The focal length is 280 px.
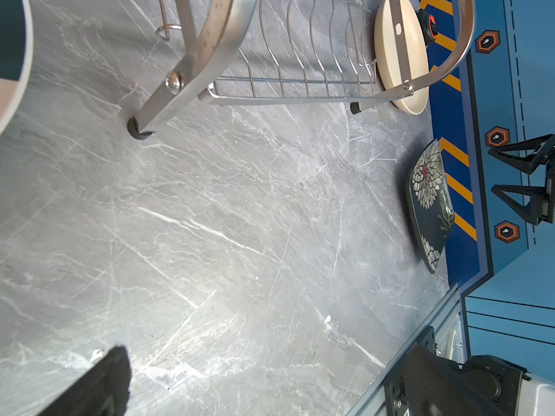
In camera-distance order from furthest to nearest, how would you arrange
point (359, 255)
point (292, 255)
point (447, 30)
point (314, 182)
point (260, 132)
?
point (447, 30)
point (359, 255)
point (314, 182)
point (292, 255)
point (260, 132)

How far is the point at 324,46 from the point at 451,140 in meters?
0.49

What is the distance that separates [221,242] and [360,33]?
1.272ft

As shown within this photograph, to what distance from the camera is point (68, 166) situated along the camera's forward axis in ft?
0.56

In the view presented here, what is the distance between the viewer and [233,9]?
0.328 feet

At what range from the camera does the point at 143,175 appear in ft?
0.67

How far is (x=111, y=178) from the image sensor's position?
189mm

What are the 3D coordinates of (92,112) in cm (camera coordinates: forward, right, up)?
(18.2, -12.1, 5.9)

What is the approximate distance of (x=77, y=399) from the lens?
2.72 inches

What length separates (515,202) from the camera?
510 mm

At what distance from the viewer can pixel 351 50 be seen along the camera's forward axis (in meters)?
0.42

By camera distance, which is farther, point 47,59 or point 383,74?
point 383,74

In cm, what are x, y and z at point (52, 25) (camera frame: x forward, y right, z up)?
(16.8, -13.9, 10.5)

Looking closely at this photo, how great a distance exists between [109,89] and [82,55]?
0.078 feet

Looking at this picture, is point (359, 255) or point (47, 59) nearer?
point (47, 59)

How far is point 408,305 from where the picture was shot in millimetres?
518

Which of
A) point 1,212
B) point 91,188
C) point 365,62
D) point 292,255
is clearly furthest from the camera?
point 365,62

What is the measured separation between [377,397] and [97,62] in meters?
0.50

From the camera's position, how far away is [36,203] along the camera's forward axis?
0.527ft

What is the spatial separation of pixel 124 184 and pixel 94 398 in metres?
0.15

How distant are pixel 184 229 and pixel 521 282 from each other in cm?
76.0

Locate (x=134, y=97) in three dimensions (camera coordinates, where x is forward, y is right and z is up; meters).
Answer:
(0.201, -0.104, 0.075)

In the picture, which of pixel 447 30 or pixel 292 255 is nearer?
pixel 292 255
